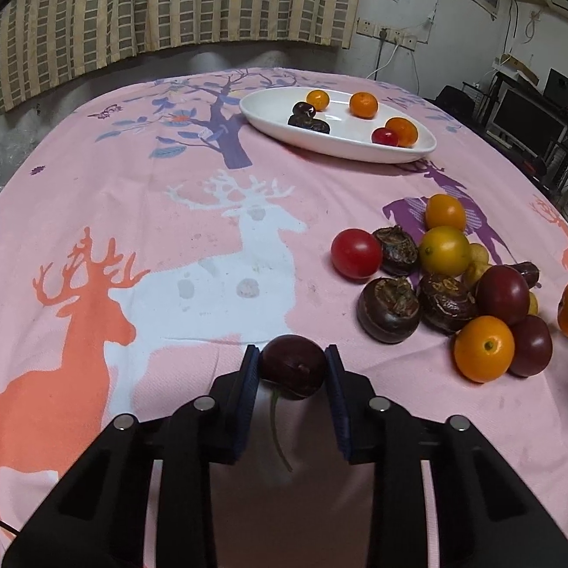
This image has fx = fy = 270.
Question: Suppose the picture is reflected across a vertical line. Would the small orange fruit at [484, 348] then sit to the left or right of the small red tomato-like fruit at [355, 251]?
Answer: left

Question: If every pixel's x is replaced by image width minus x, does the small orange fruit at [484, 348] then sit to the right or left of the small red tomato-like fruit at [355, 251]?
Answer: left

